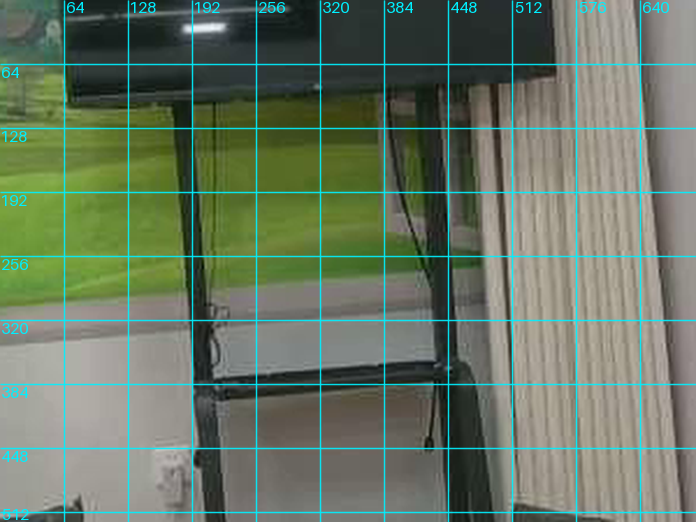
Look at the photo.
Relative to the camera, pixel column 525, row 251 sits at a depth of 1.93 metres.
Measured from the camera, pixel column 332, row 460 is 2.00 metres away.
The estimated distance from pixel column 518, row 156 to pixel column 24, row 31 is 1.08 metres.
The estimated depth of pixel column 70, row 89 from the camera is 1.67 metres.
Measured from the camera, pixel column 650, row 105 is 1.99 metres away.
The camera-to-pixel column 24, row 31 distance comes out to 1.92 metres.
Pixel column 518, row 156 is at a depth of 1.93 metres.
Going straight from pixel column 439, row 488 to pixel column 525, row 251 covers 0.56 metres.
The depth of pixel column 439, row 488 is 2.03 metres.
